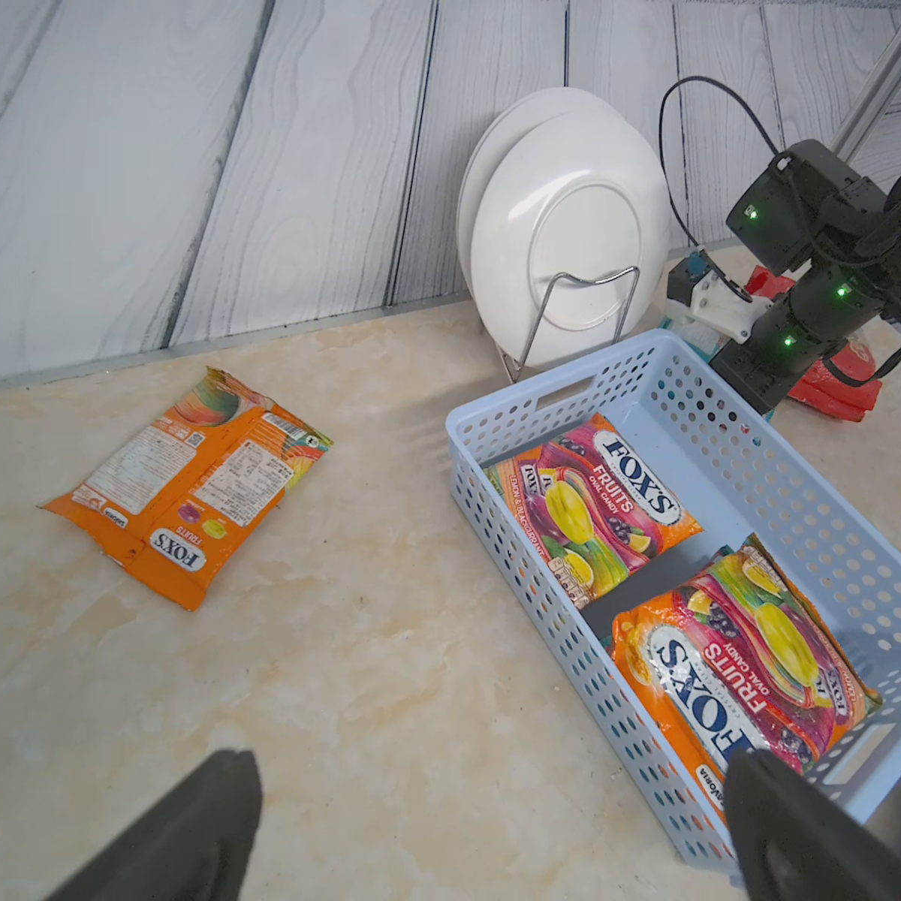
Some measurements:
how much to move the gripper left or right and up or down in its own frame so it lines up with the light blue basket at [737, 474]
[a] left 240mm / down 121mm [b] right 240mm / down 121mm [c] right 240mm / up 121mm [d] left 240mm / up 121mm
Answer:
[b]
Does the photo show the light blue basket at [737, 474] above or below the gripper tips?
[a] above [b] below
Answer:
[a]
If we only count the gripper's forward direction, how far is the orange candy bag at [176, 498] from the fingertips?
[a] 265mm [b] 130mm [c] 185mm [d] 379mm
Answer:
[a]
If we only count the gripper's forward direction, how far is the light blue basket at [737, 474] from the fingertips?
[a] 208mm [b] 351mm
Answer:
[b]
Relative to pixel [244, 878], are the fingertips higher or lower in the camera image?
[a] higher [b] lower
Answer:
[a]
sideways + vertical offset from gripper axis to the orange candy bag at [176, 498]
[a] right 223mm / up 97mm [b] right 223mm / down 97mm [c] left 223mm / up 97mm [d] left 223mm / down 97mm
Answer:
[d]
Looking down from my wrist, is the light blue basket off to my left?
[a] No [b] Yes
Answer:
[a]
